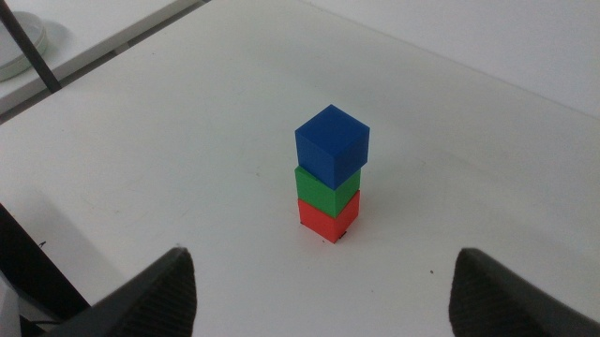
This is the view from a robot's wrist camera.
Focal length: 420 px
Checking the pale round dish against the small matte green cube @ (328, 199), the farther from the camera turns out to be the pale round dish.
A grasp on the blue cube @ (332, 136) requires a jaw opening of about 7.3 cm.
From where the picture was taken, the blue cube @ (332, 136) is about 37.9 cm away.
